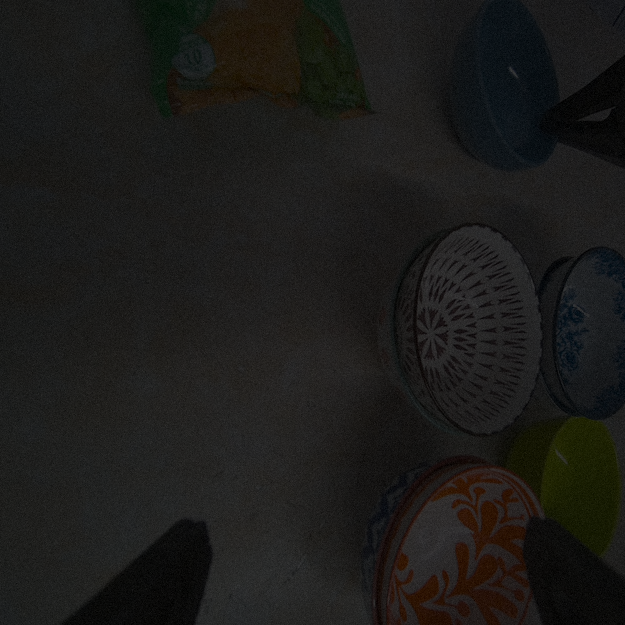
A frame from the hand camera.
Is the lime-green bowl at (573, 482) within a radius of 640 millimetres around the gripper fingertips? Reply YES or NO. YES
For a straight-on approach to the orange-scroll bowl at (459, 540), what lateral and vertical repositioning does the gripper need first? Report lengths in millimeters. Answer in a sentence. In its own frame, the gripper should go toward the orange-scroll bowl at (459, 540) by 72 millimetres to the right and 137 millimetres down.
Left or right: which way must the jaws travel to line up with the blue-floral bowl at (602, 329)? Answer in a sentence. For alignment with the blue-floral bowl at (602, 329), the direction of travel is right.
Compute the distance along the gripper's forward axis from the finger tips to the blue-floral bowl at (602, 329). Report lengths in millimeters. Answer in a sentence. To be level with the blue-floral bowl at (602, 329), the gripper must still advance 195 millimetres.
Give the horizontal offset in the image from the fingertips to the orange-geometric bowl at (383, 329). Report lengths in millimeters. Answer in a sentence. Centering the tool tip on the orange-geometric bowl at (383, 329) calls for a sideways translation of 18 millimetres to the right.
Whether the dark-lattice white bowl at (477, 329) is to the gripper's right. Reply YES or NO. YES
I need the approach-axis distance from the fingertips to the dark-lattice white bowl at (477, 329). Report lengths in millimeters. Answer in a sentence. The gripper's remaining advance to be level with the dark-lattice white bowl at (477, 329) is 160 millimetres.
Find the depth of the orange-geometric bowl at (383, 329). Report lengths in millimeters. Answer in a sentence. The range from the camera to the orange-geometric bowl at (383, 329) is 199 millimetres.
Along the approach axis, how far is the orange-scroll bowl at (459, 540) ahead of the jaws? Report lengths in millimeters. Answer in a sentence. The forward offset of the orange-scroll bowl at (459, 540) from the gripper's fingertips along the approach axis is 85 millimetres.
